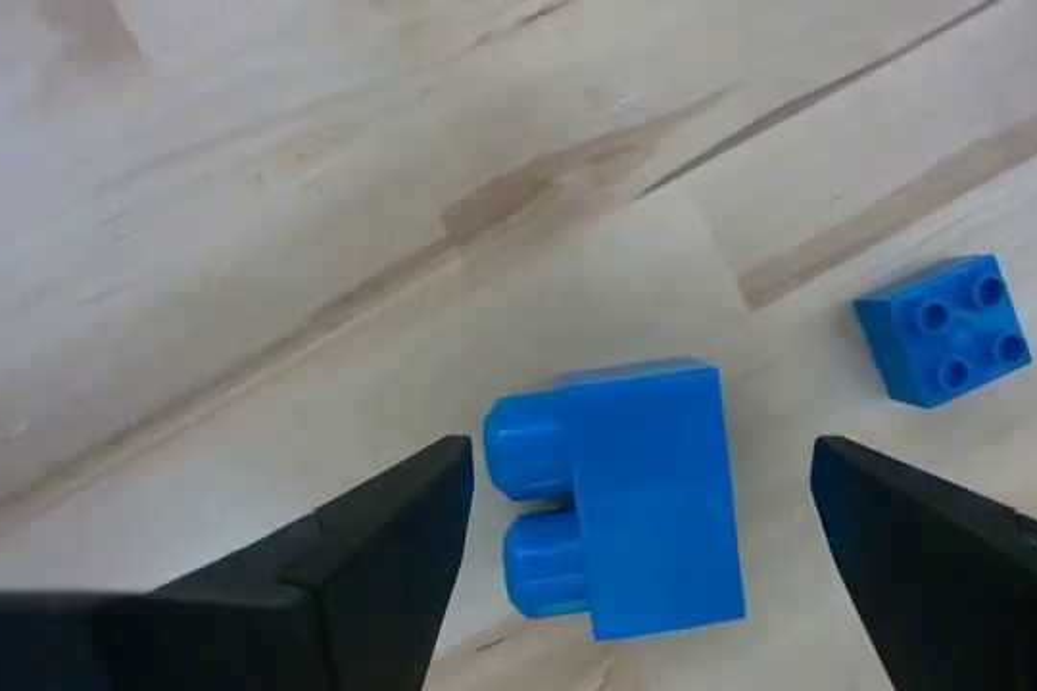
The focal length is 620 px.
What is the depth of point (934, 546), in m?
0.074
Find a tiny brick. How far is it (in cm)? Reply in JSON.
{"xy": [943, 333], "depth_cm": 15.8}
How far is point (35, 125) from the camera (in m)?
0.162
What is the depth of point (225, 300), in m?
0.169
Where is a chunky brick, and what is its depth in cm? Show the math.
Pixel: (621, 498)
Opposite edges: (520, 517), (733, 486)
Apparent size = √((733 - 520)² + (517 - 486)²) = 215 px
Physical size ≈ 5.6 cm
Distance = focal length × physical size / apparent size = 620 × 5.6 / 215 = 16.1 cm
